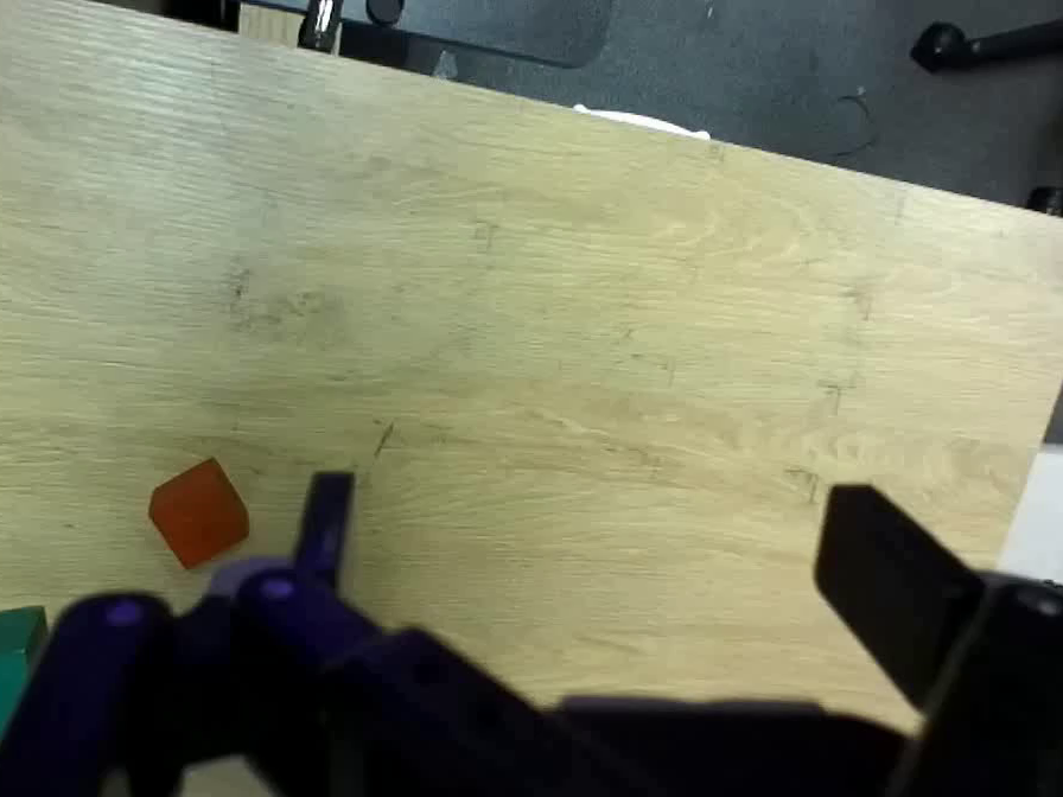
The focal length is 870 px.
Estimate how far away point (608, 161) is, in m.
0.51
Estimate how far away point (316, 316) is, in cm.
49.1
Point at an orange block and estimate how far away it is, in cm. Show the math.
Location: (197, 511)
Edge pixels: (176, 477), (221, 552)
Apparent size = sqrt((221 - 176)^2 + (552 - 477)^2) = 87 px
Real size ≈ 5.2 cm
Depth = focal length * real size / apparent size = 870 * 5.2 / 87 = 52.0 cm
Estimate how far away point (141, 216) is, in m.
0.45
